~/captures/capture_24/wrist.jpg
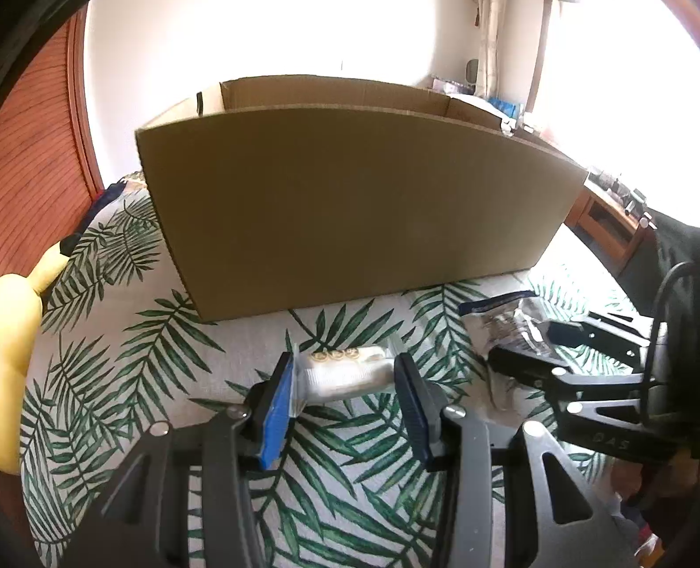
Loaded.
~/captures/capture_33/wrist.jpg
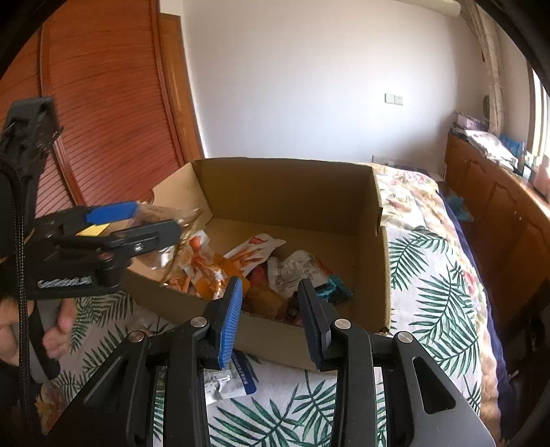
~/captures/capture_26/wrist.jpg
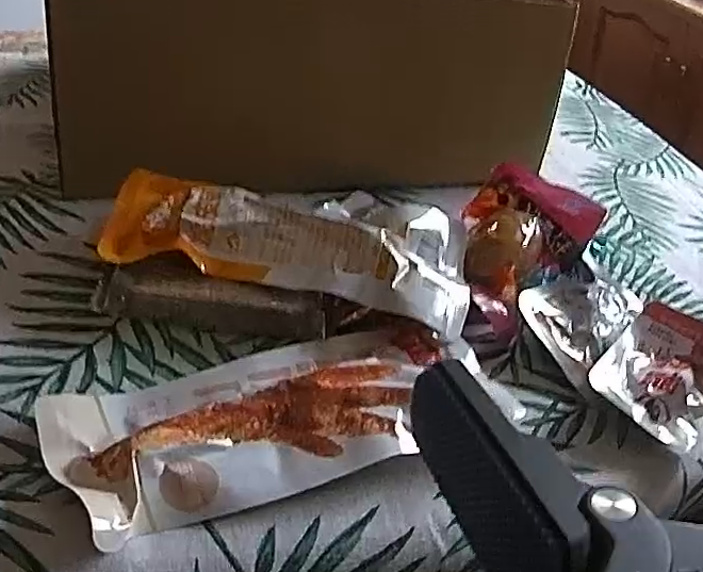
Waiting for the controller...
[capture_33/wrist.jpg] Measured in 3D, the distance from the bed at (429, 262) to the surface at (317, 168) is 23.0 centimeters.
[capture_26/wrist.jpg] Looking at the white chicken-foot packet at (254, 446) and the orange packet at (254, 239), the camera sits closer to the white chicken-foot packet.
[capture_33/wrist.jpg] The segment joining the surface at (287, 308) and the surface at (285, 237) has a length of 14.1 centimeters.
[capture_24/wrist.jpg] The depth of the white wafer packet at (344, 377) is 11.3 centimeters.
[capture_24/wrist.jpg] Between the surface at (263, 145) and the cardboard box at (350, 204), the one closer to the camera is the surface at (263, 145).
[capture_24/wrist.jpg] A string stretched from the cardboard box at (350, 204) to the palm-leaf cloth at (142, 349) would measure 15.4 centimeters.
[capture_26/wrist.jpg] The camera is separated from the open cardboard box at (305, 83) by 32.9 centimeters.
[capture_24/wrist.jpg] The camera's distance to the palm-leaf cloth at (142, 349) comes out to 13.2 centimeters.
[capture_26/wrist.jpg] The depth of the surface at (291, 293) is 27.3 centimeters.
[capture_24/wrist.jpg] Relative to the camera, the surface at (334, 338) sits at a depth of 16.0 centimeters.
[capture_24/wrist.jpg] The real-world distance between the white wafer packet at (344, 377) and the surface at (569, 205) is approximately 23.4 centimeters.
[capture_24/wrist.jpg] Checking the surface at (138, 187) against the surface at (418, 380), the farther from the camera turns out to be the surface at (138, 187).
